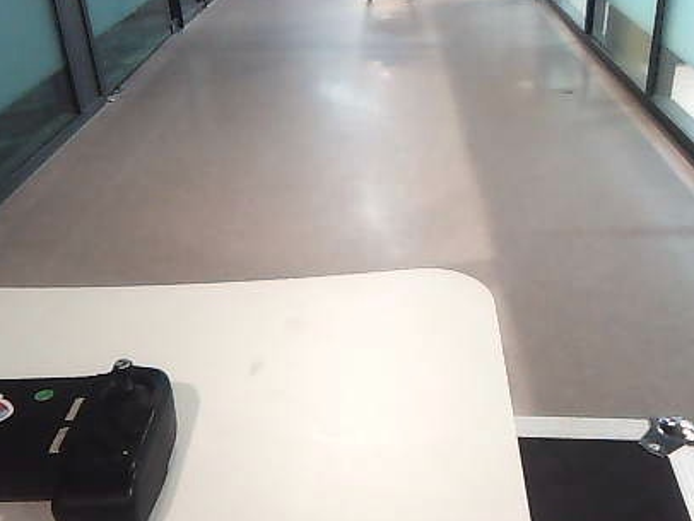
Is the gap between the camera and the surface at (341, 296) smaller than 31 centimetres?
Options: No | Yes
No
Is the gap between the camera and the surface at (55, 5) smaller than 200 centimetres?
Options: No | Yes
No
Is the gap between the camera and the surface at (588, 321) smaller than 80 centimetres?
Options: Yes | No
No
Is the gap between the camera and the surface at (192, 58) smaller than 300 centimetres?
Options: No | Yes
No
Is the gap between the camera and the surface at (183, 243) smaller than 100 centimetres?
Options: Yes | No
No
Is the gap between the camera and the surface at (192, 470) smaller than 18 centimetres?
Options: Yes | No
No
